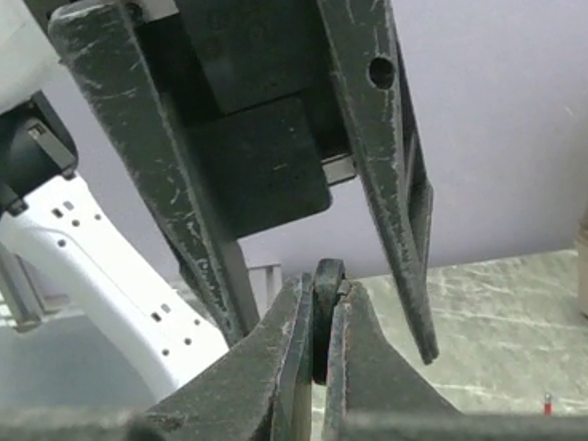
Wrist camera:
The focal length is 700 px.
The surface at (336,328) has a depth from the camera of 11.2cm.
The surface at (13,19) has a depth from the camera of 37.3cm.
The surface at (329,285) has a depth from the camera of 13.8cm.
The surface at (414,310) has a depth from the camera of 19.0cm.
